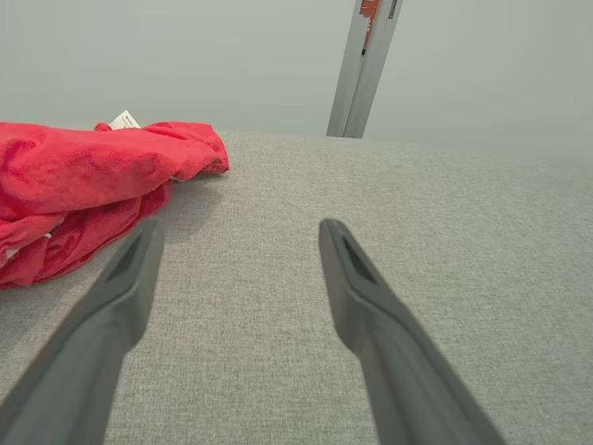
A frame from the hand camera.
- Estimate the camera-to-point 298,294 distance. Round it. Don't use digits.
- Twenty-five centimetres.
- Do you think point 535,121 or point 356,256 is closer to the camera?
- Point 356,256.
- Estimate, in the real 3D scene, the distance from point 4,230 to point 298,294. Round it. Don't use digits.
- Sixteen centimetres.
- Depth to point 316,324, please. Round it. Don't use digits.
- Twenty-three centimetres.
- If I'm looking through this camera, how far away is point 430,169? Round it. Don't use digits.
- Forty-three centimetres.
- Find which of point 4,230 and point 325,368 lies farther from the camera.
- Point 325,368.
